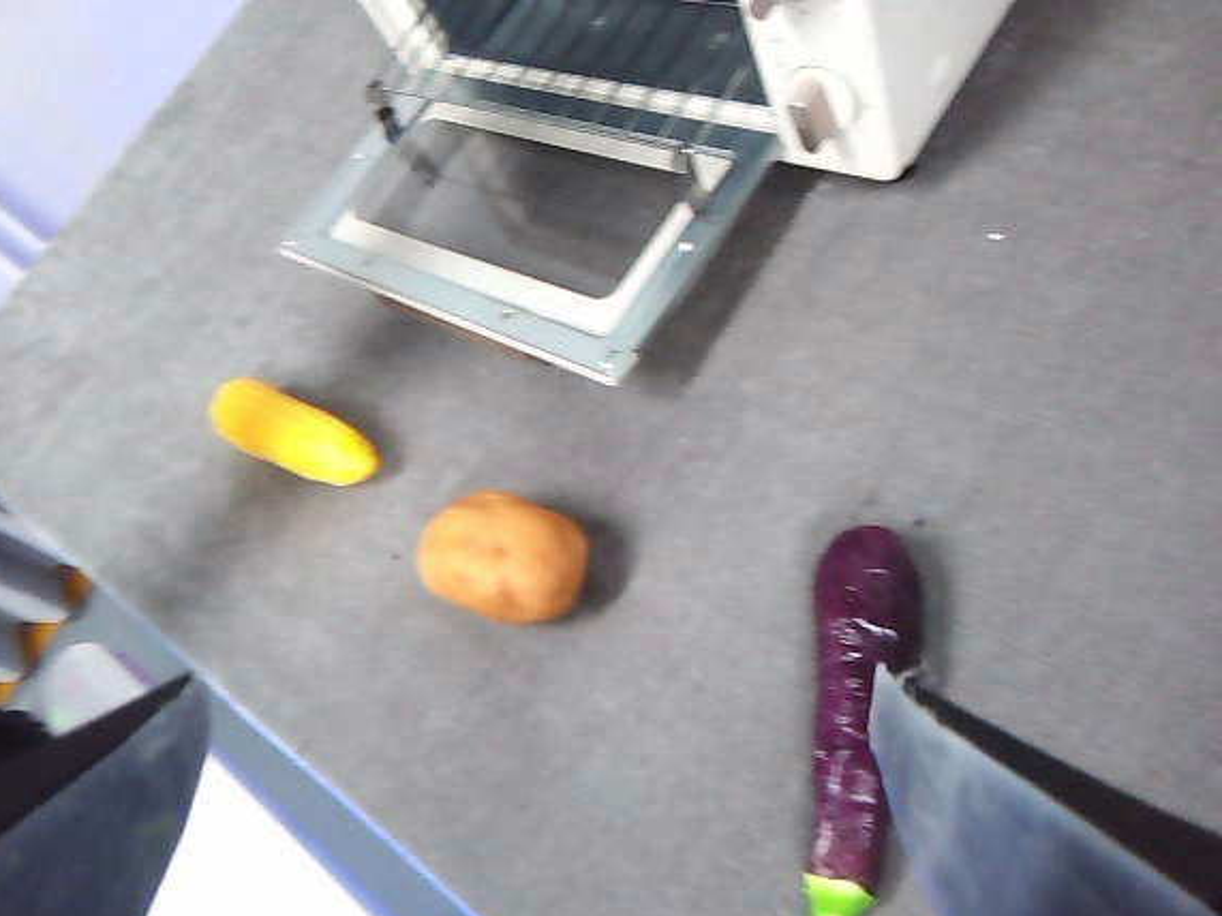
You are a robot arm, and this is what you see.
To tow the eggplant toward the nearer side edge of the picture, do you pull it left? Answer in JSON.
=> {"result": "no"}
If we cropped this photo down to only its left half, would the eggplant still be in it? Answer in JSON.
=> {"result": "no"}
